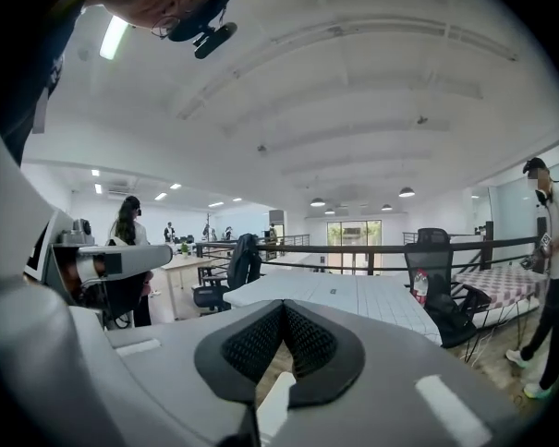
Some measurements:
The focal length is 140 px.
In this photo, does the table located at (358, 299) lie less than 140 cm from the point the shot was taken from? yes
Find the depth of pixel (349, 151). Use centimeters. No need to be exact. 337 cm
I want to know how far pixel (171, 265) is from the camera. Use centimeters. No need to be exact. 153 cm
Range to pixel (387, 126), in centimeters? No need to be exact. 230 cm
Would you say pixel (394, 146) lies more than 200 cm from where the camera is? yes
